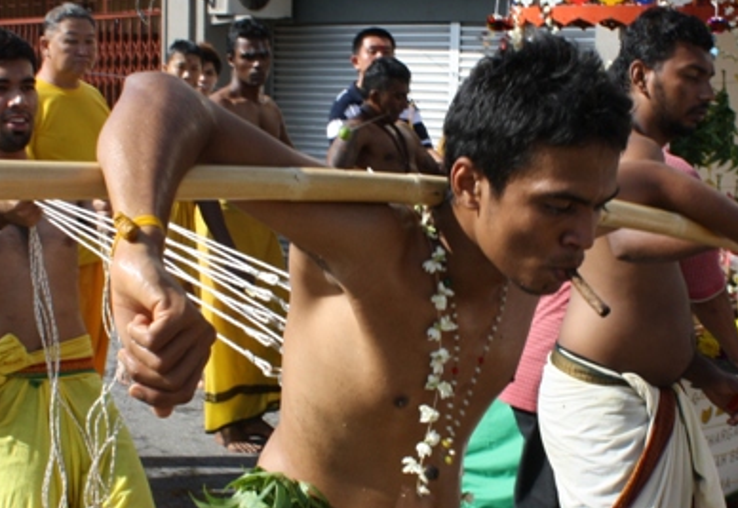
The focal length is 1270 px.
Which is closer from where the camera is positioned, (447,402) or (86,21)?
(447,402)

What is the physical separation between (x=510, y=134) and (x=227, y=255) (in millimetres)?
735

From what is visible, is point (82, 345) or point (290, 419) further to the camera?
point (82, 345)

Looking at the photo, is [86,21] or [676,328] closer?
[676,328]

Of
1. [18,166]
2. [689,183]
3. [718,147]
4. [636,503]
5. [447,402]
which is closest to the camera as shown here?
[18,166]

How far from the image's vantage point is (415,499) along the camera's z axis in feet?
7.83

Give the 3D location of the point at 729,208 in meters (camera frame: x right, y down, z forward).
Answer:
(0.79, -0.10, 2.82)

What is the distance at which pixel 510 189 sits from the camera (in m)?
2.13

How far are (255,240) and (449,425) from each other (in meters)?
4.20

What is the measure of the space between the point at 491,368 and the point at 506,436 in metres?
2.74

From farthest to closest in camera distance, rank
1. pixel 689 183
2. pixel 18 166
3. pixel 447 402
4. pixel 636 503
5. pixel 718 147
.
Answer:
pixel 718 147
pixel 636 503
pixel 689 183
pixel 447 402
pixel 18 166

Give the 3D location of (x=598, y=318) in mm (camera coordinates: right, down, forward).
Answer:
(633, 180, 3516)

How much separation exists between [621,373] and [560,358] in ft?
0.68

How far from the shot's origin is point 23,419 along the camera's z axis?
333 cm

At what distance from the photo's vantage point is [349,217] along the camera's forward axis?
2.15 m

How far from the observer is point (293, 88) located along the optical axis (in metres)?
12.9

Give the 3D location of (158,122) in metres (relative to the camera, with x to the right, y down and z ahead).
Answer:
(-0.31, -0.19, 1.84)

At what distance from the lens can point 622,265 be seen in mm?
3484

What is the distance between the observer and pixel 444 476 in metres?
2.44

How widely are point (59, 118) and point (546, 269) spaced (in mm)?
3867

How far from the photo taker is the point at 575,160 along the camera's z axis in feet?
6.93

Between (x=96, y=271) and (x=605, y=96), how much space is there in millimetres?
3353

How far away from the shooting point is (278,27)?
13010mm
